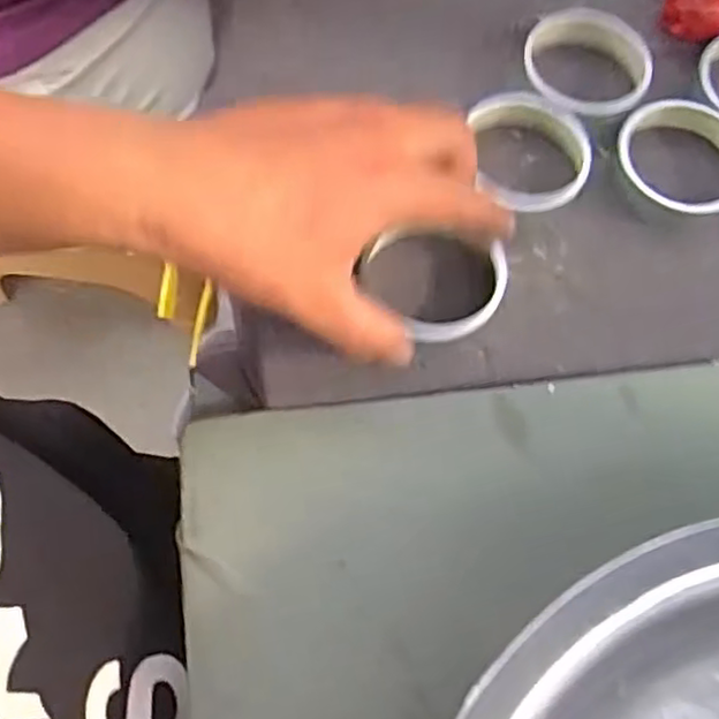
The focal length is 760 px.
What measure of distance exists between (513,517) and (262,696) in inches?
4.96

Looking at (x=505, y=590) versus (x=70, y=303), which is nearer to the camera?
(x=505, y=590)

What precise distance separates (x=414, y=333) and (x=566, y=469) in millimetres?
91

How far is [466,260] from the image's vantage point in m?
0.367

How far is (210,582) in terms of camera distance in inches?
12.70

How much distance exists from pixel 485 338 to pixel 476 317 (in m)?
0.017

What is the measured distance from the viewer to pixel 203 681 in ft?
1.005

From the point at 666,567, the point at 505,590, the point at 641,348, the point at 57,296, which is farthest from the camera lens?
the point at 57,296

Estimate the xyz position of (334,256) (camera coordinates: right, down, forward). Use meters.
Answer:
(-0.009, -0.039, 0.292)

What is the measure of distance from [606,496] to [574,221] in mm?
132

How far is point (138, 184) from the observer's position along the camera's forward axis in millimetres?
268

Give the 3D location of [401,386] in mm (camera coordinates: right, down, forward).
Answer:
(19, 12, 350)

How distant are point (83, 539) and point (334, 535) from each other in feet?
0.343

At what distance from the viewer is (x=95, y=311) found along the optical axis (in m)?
1.108

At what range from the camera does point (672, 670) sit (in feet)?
0.853

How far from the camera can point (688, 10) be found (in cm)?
39.1

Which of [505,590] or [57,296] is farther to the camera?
[57,296]

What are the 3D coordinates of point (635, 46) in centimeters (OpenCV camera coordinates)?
(13.7, -15.6, 38.0)

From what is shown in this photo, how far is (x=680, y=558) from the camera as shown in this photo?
261 mm

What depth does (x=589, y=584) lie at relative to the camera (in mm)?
253

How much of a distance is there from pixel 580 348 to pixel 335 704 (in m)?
0.187

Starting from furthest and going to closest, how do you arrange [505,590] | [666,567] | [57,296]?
[57,296], [505,590], [666,567]

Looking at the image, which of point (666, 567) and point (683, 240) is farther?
point (683, 240)
